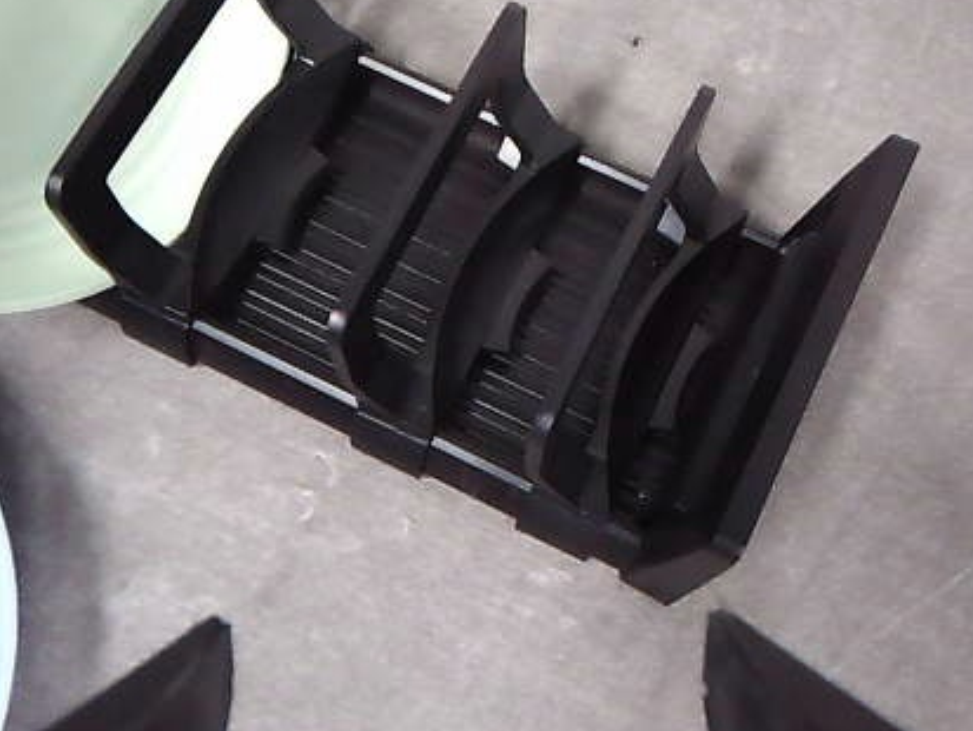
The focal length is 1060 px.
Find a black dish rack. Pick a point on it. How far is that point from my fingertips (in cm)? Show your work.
Where the fingertips would meet: at (472, 650), depth ≈ 12.3 cm
Black dish rack: at (517, 281), depth ≈ 32.3 cm
Ahead = object depth - fingertip depth = 32.3 - 12.3 = 20.0 cm
Right of the fingertips ≈ 1.5 cm
Down from the fingertips ≈ -6.4 cm
Total distance = √(ahead² + right² + down²) = √(20.0² + 1.5² + (-6.4)²) = 21.1 cm
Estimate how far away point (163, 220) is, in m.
0.311
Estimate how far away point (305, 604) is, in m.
0.304
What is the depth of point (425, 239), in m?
0.334
